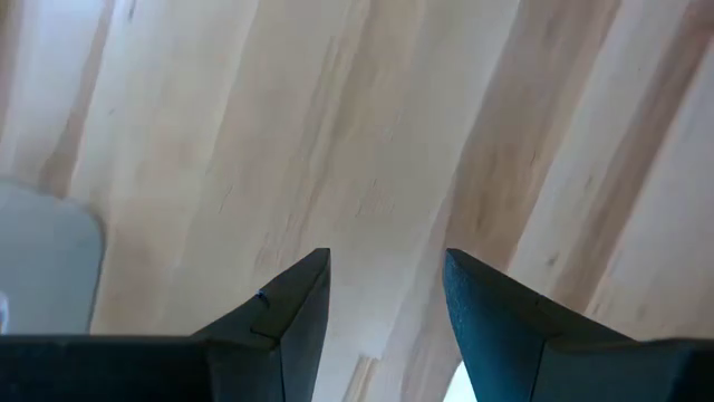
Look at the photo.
The point at x=279, y=128 lies at roughly 21 cm from the camera.
The distance between the lens and the point at x=224, y=170 is 21 cm.
The depth at the point at x=221, y=289 is 22 cm.
The camera is separated from the point at x=569, y=323 by 6 cm.
The point at x=383, y=384 and the point at x=343, y=328 are 4 cm apart.
The point at x=343, y=328 is at a depth of 21 cm.
The point at x=383, y=384 has a depth from the camera of 21 cm.
The point at x=367, y=142 lies at roughly 20 cm from the camera.
